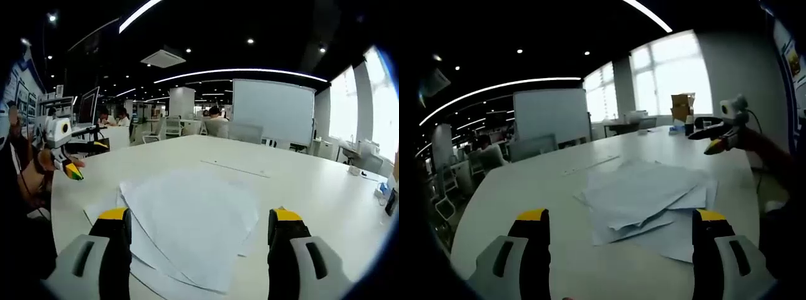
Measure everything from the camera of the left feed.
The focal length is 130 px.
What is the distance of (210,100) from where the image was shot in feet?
15.68

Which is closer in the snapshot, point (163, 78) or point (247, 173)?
point (247, 173)

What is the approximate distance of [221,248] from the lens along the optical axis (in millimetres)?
163

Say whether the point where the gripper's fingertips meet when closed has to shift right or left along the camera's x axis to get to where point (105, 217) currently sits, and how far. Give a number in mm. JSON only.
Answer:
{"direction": "left", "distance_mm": 79}

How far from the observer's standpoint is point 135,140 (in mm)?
2771

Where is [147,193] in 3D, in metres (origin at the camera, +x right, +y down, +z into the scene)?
(-0.130, 0.103, 0.302)

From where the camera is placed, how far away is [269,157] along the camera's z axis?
2.135 feet

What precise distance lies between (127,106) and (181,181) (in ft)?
19.17

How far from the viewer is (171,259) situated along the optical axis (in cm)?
13.9

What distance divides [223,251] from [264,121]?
1.27 meters

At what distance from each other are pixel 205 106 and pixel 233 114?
386.9 cm

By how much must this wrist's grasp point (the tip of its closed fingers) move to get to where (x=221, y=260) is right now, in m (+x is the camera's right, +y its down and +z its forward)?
(0.020, 0.101, 0.013)

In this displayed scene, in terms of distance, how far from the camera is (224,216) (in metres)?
0.24

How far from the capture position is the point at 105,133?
167.1 cm

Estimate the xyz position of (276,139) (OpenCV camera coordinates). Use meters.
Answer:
(0.779, -0.131, 1.154)

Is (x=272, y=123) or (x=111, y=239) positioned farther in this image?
(x=272, y=123)

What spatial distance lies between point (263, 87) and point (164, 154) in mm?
1135

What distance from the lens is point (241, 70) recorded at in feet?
12.12

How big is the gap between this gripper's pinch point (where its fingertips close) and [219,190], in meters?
0.22

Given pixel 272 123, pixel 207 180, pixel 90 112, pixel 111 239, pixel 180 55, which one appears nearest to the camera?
pixel 111 239

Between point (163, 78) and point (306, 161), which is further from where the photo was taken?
point (163, 78)

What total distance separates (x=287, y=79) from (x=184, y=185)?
521.0 cm

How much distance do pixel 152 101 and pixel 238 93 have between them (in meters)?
4.53

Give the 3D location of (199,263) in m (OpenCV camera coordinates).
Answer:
(0.000, 0.157, 0.136)

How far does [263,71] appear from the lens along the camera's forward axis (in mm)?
3396

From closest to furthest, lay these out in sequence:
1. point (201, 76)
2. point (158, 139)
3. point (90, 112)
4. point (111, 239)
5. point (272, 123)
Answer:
point (111, 239)
point (90, 112)
point (272, 123)
point (158, 139)
point (201, 76)

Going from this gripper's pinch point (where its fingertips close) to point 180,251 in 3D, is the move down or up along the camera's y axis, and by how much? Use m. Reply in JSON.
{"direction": "down", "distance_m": 0.094}
